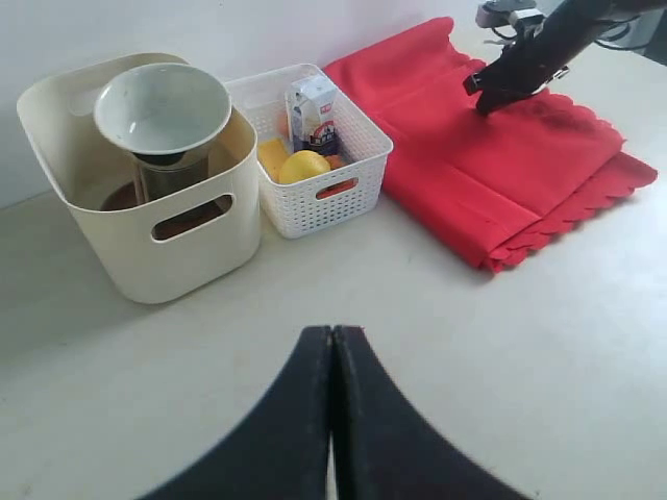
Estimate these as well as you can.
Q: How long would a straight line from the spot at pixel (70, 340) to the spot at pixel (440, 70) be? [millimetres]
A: 645 millimetres
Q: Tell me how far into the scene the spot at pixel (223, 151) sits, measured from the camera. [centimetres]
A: 55.2 centimetres
